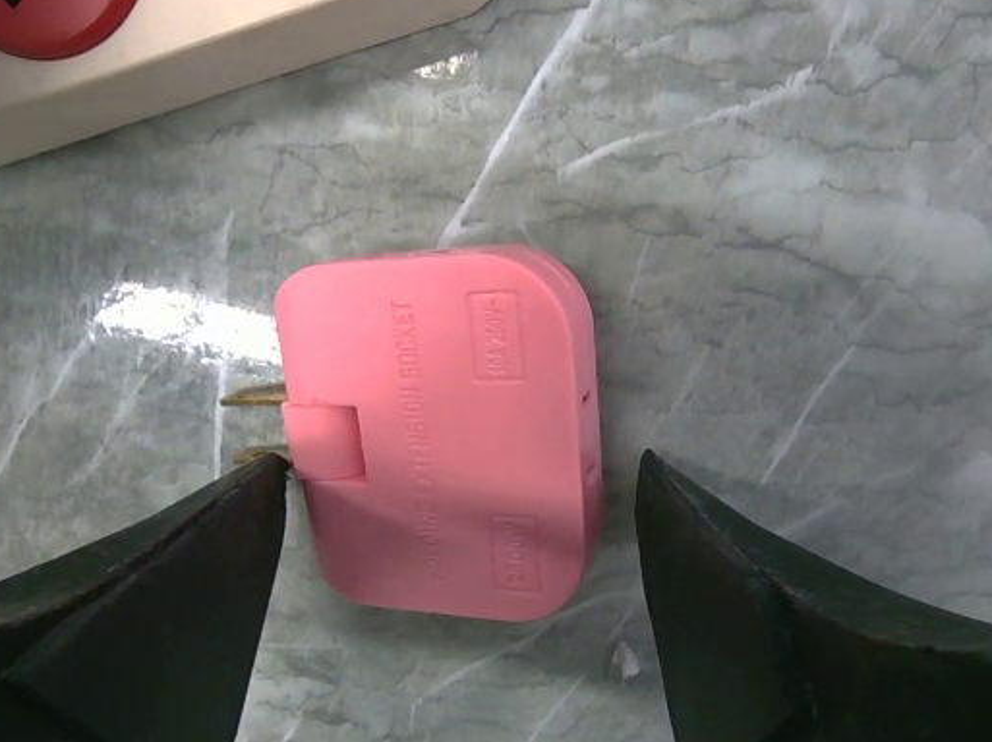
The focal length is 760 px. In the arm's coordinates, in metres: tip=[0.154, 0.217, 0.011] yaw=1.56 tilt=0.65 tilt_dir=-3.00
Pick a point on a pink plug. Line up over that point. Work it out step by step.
Pink plug: pixel (441, 428)
Where the gripper would land: (457, 478)
Error right in the image ≈ 0.000 m
Error up in the image ≈ 0.015 m
Image right, in the arm's axes = (cos(yaw), sin(yaw)) = (cos(1.56), sin(1.56)) = (0.011, 1.000)
Image up, in the arm's axes = (-sin(yaw), cos(yaw)) = (-1.000, 0.011)
Move = error right · image right + error up · image up = 0.000 · (0.011, 1.000) + 0.015 · (-1.000, 0.011) = (-0.015, 0.000) m
Goal = tip + move = (0.154, 0.217) + (-0.015, 0.000) = (0.139, 0.217) m
Length of the move = √((-0.015)² + 0.000²) = 0.015 m
Lined up to begin with (within 0.02 m)? 0.015 < 0.02, so yes
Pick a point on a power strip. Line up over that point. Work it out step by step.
Power strip: pixel (238, 12)
Where the gripper would land: (457, 478)
Error right in the image ≈ -0.028 m
Error up in the image ≈ 0.081 m
Image right, in the arm's axes = (cos(yaw), sin(yaw)) = (cos(1.56), sin(1.56)) = (0.011, 1.000)
Image up, in the arm's axes = (-sin(yaw), cos(yaw)) = (-1.000, 0.011)
Move = error right · image right + error up · image up = -0.028 · (0.011, 1.000) + 0.081 · (-1.000, 0.011) = (-0.081, -0.027) m
Goal = tip + move = (0.154, 0.217) + (-0.081, -0.027) = (0.073, 0.190) m
Length of the move = √((-0.081)² + (-0.027)²) = 0.085 m
Lined up to begin with (within 0.02 m)? 0.085 ≥ 0.02, so no
